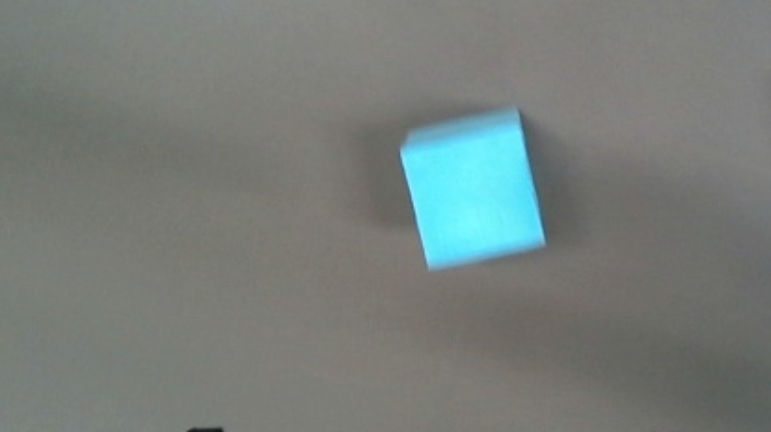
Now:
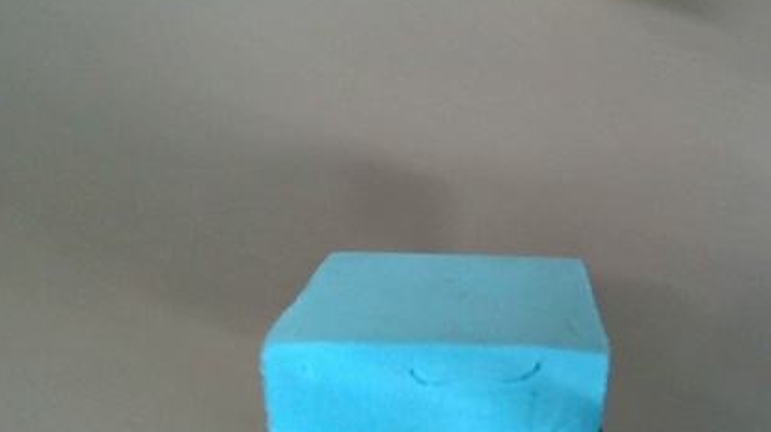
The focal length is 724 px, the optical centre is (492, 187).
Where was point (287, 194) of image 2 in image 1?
[162, 53]
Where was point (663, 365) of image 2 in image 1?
[412, 133]
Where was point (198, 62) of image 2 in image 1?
out of view
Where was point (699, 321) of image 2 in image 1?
[428, 101]
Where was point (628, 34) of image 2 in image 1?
out of view
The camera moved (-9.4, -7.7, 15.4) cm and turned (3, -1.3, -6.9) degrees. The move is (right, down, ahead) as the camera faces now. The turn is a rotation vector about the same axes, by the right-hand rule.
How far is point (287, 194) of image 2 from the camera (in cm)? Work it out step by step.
Same point in image 1: (162, 53)
Lens distortion: small
Without the rotation = (162, 53) rotated by (-3, 1.3, 6.9) degrees = (200, 56)
Shift in y = 56 - 194 = -138 px
Pixels from centre = 56 - 187 = -131 px
Depth = (focal length * move down - pixels from centre * move ahead) / shift = (724 * (-7.7) - (-131) * 15.4) / (-138) = (-5574.8 - (-2017.4)) / (-138) = -3557.4 / (-138) = 25.8 cm
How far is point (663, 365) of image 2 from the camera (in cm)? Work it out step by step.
Same point in image 1: (412, 133)
Lens distortion: small
Without the rotation = (412, 133) rotated by (-3, 1.3, 6.9) degrees = (434, 163)
Shift in x = 434 - 663 = -229 px
Pixels from centre = 434 - 492 = -58 px
Depth = (focal length * move right - pixels from centre * move ahead) / shift = (724 * (-9.4) - (-58) * 15.4) / (-229) = (-6805.6 - (-893.2)) / (-229) = -5912.4 / (-229) = 25.8 cm
